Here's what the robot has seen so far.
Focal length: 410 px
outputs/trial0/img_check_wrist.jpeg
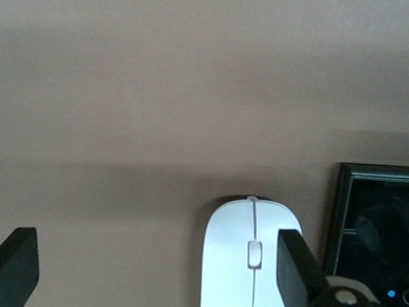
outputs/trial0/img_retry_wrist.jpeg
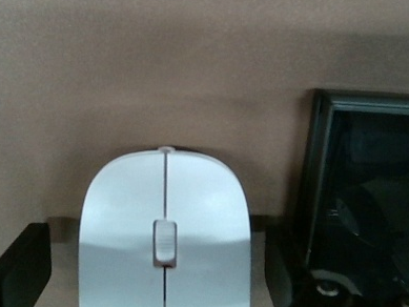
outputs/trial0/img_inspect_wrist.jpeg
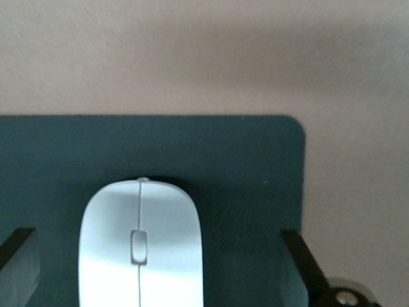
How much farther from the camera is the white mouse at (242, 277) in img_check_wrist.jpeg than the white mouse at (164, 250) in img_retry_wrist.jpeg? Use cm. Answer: 9.6 cm
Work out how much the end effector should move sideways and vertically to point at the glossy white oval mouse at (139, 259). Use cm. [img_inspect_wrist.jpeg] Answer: left by 1.0 cm; down by 1.3 cm
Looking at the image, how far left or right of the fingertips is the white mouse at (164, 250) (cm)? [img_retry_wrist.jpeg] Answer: right by 0.5 cm
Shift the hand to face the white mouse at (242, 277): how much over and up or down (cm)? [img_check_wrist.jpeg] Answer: right by 4.3 cm; down by 4.2 cm
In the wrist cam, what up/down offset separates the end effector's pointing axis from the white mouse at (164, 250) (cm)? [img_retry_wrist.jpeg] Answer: up by 1.8 cm
